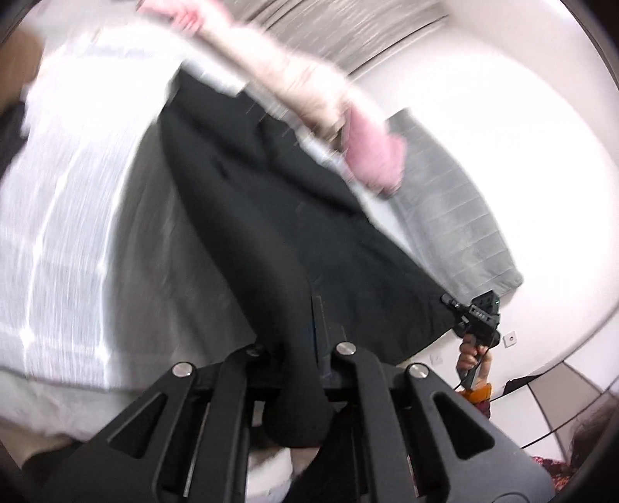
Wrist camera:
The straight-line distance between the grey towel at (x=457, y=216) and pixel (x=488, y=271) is 0.43 m.
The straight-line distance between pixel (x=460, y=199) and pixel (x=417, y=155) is 0.54 m.
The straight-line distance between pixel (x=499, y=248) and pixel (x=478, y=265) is 0.19 m.
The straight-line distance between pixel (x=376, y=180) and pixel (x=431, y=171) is 0.75 m.
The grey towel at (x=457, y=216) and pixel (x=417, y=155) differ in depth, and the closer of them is the grey towel at (x=457, y=216).
